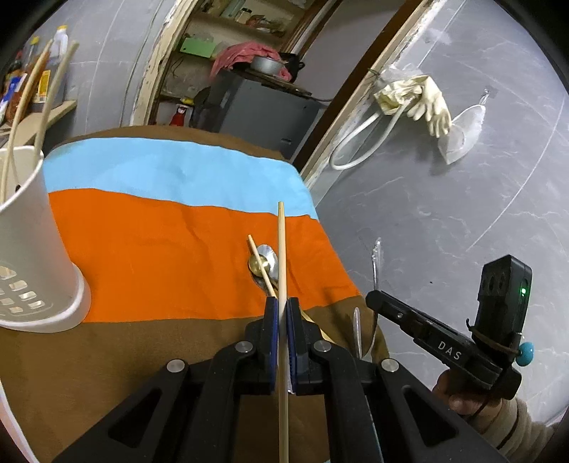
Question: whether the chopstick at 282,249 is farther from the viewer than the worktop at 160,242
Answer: no

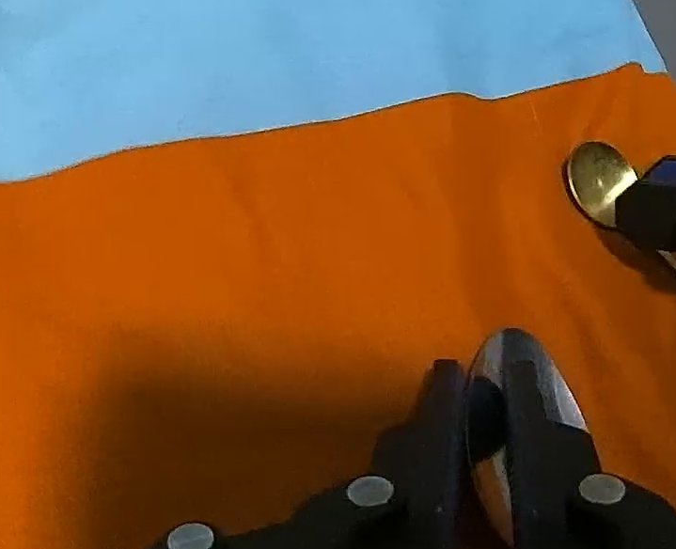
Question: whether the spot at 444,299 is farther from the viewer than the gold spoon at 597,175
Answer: no

